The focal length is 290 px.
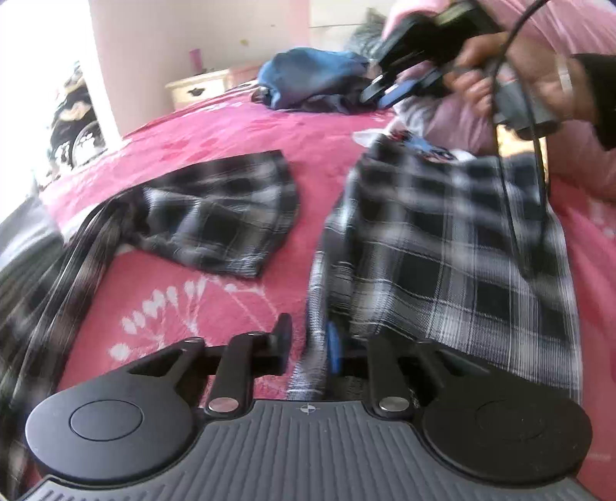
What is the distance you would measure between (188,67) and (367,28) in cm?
119.1

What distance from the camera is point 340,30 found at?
1059 mm

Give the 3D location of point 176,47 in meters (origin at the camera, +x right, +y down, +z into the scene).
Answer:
(-0.850, -1.312, 1.348)

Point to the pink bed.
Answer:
[231, 131]

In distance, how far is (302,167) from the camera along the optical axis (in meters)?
0.344

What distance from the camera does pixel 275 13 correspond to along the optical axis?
1.188 m

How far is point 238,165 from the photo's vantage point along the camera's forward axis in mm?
339

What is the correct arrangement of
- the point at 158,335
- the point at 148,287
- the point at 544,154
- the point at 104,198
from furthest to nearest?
the point at 104,198, the point at 544,154, the point at 148,287, the point at 158,335

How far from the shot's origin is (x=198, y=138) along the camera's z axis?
54.3cm

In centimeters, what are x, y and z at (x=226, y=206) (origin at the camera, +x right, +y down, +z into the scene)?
(-7.5, -4.2, 25.1)

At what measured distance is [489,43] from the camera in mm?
157

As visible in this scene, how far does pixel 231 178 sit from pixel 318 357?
0.252m

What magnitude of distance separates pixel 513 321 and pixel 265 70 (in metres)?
0.667

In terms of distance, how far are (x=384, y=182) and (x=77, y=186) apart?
1.953 ft

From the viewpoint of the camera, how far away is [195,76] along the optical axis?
1327 millimetres

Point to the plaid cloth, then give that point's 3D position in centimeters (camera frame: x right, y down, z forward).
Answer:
(454, 239), at (11.5, -1.1, 21.0)

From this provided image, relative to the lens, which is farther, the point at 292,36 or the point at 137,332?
the point at 292,36

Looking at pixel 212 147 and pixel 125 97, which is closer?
pixel 212 147

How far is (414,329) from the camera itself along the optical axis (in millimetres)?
159
